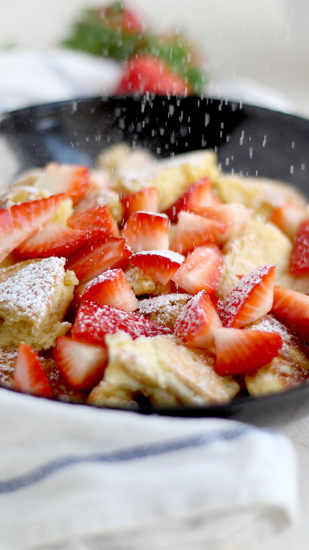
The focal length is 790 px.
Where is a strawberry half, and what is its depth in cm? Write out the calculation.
Pixel: (110, 324)
Opposite edges: (74, 322), (170, 329)
Apparent span = sqrt((170 - 74)^2 + (329 - 322)^2) = 96 px
Real span ≈ 3.4 cm
Distance from the camera = focal length * real span / apparent span = 790 * 3.4 / 96 = 28.0 cm
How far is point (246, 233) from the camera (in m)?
0.342
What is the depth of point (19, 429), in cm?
25.2
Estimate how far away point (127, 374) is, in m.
0.265
